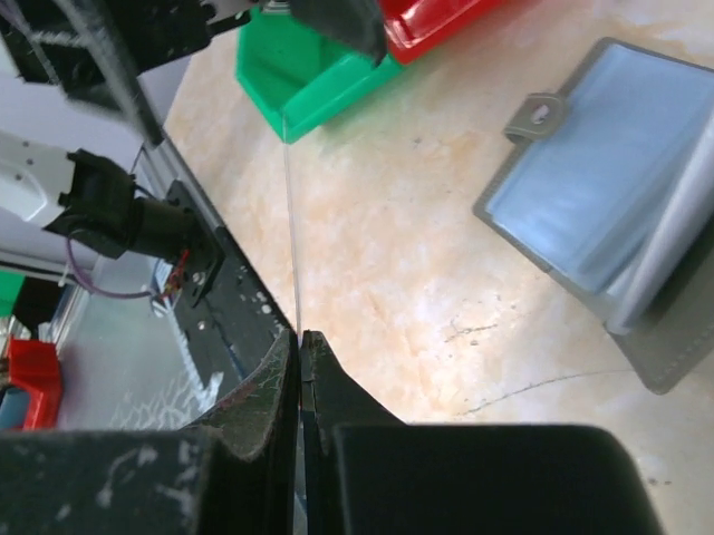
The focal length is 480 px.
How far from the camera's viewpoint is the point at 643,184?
0.209 meters

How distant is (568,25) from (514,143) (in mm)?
65

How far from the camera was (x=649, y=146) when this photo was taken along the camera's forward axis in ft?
0.697

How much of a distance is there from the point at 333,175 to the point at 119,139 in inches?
20.53

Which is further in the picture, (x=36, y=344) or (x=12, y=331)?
(x=12, y=331)

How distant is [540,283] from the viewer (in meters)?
0.242

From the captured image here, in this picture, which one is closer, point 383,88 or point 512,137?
point 512,137

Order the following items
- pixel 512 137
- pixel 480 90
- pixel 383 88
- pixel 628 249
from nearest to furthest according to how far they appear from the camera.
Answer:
pixel 628 249 → pixel 512 137 → pixel 480 90 → pixel 383 88

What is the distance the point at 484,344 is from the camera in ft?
0.840

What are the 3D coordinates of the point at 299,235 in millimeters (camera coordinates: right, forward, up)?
(-48, 396, 26)

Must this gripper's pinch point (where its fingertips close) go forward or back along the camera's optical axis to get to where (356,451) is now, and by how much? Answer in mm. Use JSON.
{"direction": "back", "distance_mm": 115}

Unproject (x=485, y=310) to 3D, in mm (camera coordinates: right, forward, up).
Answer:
(67, 260, -23)

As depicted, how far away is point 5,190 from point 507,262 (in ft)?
1.332

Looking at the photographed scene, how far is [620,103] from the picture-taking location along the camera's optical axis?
0.229m

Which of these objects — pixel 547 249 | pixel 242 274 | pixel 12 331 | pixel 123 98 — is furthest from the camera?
pixel 12 331

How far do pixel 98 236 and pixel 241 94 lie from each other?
22.1cm

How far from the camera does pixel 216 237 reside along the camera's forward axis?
19.64 inches

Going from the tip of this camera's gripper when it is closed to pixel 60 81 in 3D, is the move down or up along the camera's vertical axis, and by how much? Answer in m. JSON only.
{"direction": "up", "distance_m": 0.087}

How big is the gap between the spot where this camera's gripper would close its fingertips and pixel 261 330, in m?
0.262

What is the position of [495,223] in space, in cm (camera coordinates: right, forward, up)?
(7.3, 26.2, 2.3)

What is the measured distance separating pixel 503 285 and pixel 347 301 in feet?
0.385

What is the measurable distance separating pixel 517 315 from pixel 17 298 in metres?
0.975

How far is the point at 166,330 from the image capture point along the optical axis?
533 millimetres

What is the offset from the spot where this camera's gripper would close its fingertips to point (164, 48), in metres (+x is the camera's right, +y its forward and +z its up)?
(-0.057, 0.031, 0.106)

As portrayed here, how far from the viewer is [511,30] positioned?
286 millimetres

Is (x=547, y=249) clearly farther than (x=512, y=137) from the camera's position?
No

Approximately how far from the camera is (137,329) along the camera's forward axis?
1.960 ft
